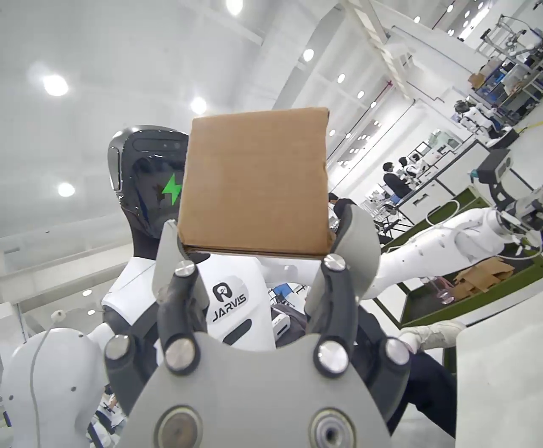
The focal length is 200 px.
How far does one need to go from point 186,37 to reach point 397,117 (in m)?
6.318

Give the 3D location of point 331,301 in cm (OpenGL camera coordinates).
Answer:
(2.4, -2.9, -7.0)

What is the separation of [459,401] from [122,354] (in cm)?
61.5

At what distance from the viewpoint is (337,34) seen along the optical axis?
4276 millimetres

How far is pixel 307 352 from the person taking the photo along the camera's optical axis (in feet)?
0.193

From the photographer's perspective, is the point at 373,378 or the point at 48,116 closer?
the point at 373,378

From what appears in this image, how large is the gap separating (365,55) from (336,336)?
707.6 centimetres

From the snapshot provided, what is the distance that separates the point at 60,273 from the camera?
4.894 meters

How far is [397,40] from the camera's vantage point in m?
4.466

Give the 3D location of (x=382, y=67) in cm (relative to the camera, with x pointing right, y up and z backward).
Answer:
(357.8, 446.9, -564.0)

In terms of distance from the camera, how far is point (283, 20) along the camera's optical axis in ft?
12.172

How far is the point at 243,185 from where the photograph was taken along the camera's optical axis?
0.107 meters

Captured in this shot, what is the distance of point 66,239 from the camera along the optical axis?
4.453m

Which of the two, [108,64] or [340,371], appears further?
[108,64]

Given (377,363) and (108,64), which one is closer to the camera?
(377,363)

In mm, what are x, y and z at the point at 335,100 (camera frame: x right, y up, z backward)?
(2095, 3355, -5642)

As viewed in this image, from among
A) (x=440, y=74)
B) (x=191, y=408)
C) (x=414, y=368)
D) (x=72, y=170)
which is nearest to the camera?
(x=191, y=408)

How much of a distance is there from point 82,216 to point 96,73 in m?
2.950

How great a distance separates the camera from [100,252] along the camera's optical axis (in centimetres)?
505.4

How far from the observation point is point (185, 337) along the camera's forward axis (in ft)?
0.203

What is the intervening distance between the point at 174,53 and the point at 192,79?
1.690ft

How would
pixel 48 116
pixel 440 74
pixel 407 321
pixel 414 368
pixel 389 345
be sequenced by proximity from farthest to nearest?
pixel 440 74 → pixel 48 116 → pixel 407 321 → pixel 414 368 → pixel 389 345

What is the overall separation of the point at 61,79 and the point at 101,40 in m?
0.794
